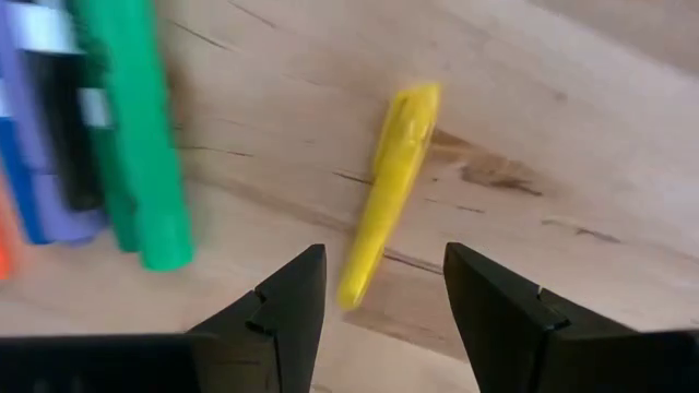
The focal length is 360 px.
Panning a tight window horizontally from the green marker @ (137, 131) toward the lone yellow marker @ (390, 190): is that a pan to the right or left?
right
Does a band rising from the image's bottom edge touch the green marker @ (137, 131) before it touches the lone yellow marker @ (390, 190)?
no
Suppose the image is rotated 180 degrees. Which of the lone yellow marker @ (390, 190) or the green marker @ (137, 131) would end up nearer the top edge?
the lone yellow marker
Suppose something hits the green marker @ (137, 131) on the side next to the lone yellow marker @ (390, 190). Does the green marker @ (137, 131) move left or right in the image?
left
